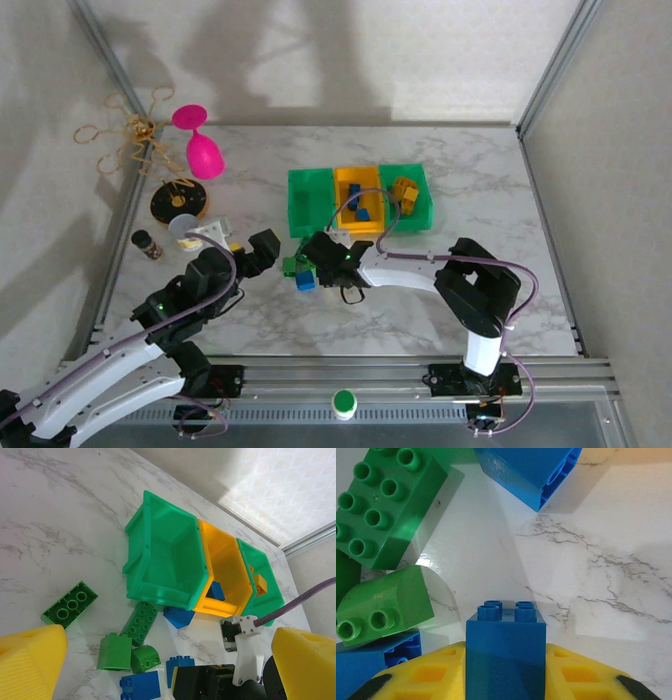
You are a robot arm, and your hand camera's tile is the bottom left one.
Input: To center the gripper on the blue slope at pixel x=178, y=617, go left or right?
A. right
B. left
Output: A
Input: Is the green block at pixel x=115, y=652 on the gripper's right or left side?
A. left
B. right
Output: A
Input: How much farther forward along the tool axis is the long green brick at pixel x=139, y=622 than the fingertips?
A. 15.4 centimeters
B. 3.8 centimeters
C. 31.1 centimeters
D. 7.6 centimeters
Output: A
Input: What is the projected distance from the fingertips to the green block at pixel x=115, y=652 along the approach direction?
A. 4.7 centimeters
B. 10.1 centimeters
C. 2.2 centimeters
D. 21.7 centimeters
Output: B
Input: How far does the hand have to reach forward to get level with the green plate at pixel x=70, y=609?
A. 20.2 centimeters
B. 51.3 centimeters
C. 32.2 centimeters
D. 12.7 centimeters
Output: D
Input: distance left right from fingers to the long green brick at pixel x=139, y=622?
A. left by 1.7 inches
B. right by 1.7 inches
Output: A
